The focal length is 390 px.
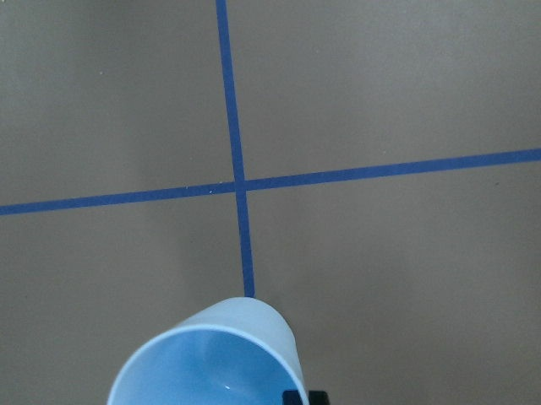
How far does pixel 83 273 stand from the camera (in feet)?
1.172

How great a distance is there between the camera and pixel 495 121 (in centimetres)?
30.9

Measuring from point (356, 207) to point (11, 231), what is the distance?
32.1cm

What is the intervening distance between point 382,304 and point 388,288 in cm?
1.4

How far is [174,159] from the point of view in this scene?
1.138ft

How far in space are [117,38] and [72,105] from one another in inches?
2.95

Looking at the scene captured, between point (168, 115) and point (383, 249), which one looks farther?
point (168, 115)

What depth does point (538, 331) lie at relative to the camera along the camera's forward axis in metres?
0.301

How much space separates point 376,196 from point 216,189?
0.446ft

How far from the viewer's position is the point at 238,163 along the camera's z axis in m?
0.339

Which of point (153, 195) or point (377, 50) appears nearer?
point (377, 50)

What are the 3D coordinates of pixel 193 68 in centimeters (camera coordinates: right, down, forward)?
(-6.8, -11.8, 34.7)

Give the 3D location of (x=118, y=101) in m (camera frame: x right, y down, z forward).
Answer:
(-0.139, -0.091, 0.356)

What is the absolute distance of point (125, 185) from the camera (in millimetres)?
353

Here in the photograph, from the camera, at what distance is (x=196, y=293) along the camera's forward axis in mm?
341

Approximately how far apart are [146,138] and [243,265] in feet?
0.470

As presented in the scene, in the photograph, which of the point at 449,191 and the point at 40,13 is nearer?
the point at 449,191

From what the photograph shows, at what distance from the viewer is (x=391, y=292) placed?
0.318 m

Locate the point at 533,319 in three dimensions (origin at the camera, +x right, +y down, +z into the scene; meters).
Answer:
(0.205, 0.092, 0.302)

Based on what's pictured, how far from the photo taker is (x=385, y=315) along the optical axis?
318 millimetres

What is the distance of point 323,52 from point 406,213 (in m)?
0.152
